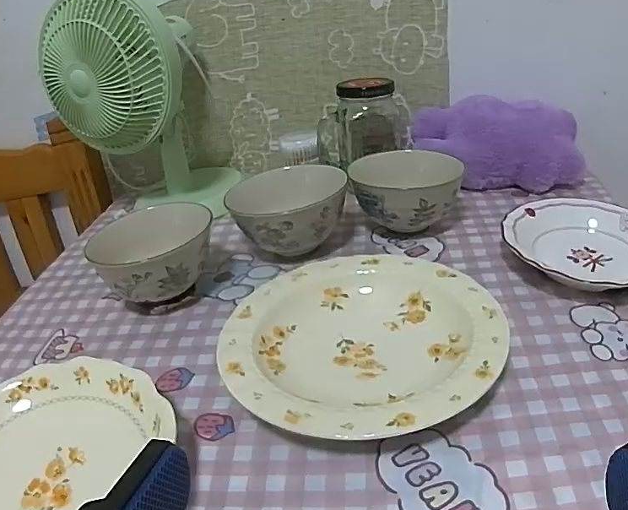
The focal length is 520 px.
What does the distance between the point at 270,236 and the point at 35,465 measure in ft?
0.946

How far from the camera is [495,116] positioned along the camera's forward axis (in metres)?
0.609

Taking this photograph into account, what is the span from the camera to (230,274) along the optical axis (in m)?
0.524

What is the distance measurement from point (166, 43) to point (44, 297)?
306 millimetres

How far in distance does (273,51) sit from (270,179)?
9.56 inches

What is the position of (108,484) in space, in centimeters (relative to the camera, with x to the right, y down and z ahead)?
(-14.2, 14.6, 30.3)

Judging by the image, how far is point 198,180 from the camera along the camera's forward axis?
2.404 ft

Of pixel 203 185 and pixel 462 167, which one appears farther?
pixel 203 185

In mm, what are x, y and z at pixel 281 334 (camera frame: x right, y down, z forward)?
(-25, 61, 396)

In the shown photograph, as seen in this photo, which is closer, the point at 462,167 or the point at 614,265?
the point at 614,265

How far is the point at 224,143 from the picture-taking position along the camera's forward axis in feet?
2.536

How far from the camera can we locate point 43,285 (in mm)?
562

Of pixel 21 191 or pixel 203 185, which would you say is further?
pixel 21 191

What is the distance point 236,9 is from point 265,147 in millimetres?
211

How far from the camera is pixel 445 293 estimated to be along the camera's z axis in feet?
1.291

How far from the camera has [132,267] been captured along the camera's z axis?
0.418 meters

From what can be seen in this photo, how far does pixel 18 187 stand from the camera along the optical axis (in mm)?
833

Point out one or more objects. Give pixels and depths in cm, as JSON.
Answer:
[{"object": "pink checked tablecloth", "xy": [569, 398], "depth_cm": 31.1}]
